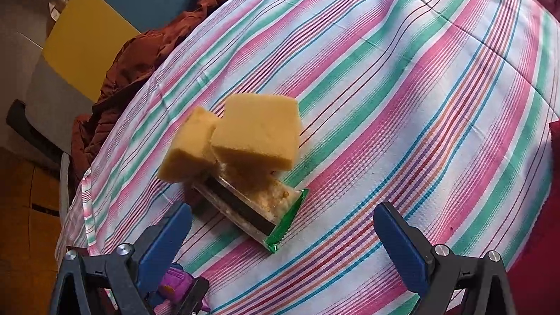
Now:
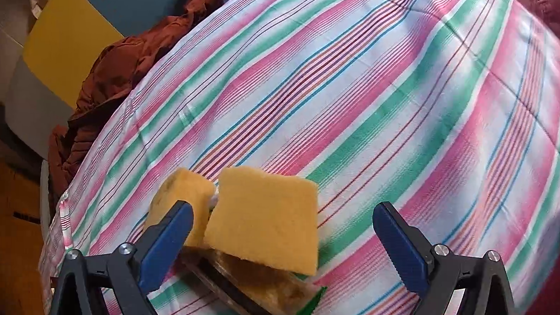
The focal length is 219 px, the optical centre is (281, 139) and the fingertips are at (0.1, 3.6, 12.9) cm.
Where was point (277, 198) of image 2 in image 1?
[265, 110]
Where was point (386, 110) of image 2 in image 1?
[357, 55]
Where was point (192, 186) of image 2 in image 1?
[203, 122]
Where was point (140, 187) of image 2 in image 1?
[162, 140]
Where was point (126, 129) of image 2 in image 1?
[150, 99]
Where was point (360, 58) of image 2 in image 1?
[338, 23]
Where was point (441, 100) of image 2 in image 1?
[400, 43]
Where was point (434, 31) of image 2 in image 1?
out of view
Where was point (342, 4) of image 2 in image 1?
out of view
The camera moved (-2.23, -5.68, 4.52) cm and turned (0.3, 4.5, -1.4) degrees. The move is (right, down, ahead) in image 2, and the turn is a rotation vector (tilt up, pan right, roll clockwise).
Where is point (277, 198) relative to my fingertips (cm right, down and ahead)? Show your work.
Same point in image 1: (265, 110)
Lens distortion: small
Without the rotation = (265, 110) rotated by (-0.3, -4.5, 1.4) degrees = (248, 110)
Parallax in y = 110 - 198 = -88 px
Pixels from centre = 110 - 139 = -29 px
Depth = (focal length * move down - pixels from centre * move ahead) / parallax = (219 * (-5.68) - (-29) * 4.52) / (-88) = (-1243.92 - (-131.08)) / (-88) = -1112.84 / (-88) = 12.6 cm
Right of the camera = (x - centre x) * depth / focal length = (277 - 281) * 12.6 / 219 = -0.2 cm
Down from the camera = (y - centre y) * depth / focal length = (198 - 139) * 12.6 / 219 = 3.4 cm
From the fingertips = (right, down, depth) - fingertips = (-0.2, 3.4, 12.6) - (0.1, 3.6, 12.9) = (-0.3, -0.2, -0.3) cm
Would the fingertips close on that exact spot? yes
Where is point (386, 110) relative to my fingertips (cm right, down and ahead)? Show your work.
Same point in image 1: (357, 55)
Lens distortion: too large to triangulate
Estimated depth ~ 15.7 cm
Right of the camera ~ 8.3 cm
Down from the camera ~ -2.3 cm
From the fingertips = (right, down, depth) - fingertips = (8.3, -2.3, 15.7) - (0.1, 3.6, 12.9) = (8.2, -5.9, 2.8) cm
Would the fingertips close on that exact spot? no
